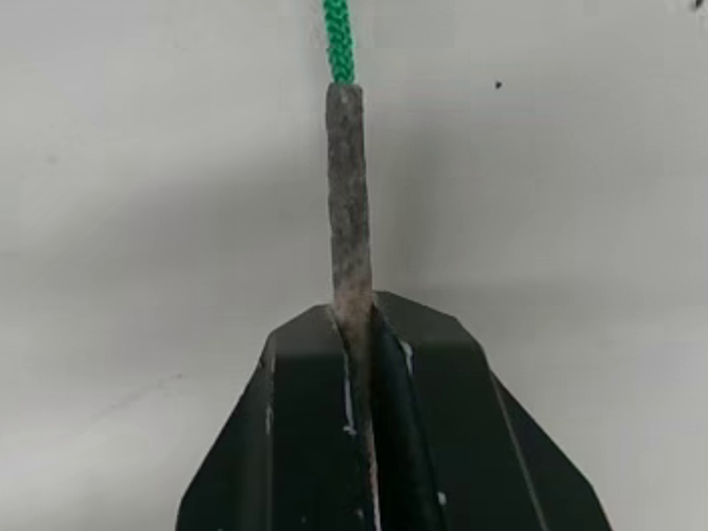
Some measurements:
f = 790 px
- How far away does the spot at <97, 320> sit from the point where this was shot?
[1] 3.9 inches
[2] 6.6 inches
- 1
- How far away does the spot at <51, 127> sit from the point where this was shot?
[1] 16.7 inches
[2] 3.9 inches
[3] 8.1 inches
- 2
- How far away does the spot at <449, 149> sit from the point where this was shot?
[1] 0.9 inches
[2] 4.1 inches
[3] 1.9 inches
[4] 9.0 inches
- 2
- How far away does the spot at <188, 407> sit from the point where this was shot?
[1] 3.9 inches
[2] 2.0 inches
- 1
- How far away does the spot at <5, 224> sit from the point where this was shot?
[1] 3.9 inches
[2] 8.1 inches
- 1
- How far away does the spot at <69, 234> sit from the point where this was shot?
[1] 14.6 inches
[2] 9.4 inches
[3] 6.1 inches
[4] 3.9 inches
- 4
- Distance of the spot at <51, 127> relative to the spot at <449, 149>?
[1] 2.0 inches
[2] 1.2 inches
- 1
